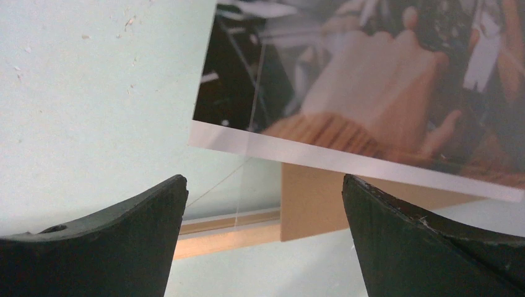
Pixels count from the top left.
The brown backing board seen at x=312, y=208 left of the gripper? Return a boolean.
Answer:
False
